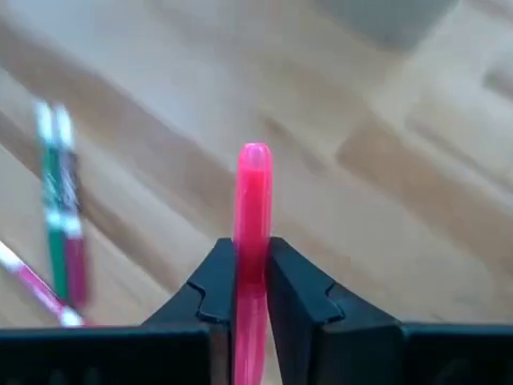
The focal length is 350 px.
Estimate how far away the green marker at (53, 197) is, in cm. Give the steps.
True size: about 14.5 cm
Endpoints: (45, 103), (63, 299)
Size in pixels = sqrt((63 - 45)^2 + (299 - 103)^2) = 197 px
Depth = focal length * true size / size in pixels = 350 * 14.5 / 197 = 25.8 cm
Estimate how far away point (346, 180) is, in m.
0.218
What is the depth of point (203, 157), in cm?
23.6
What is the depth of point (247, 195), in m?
0.093
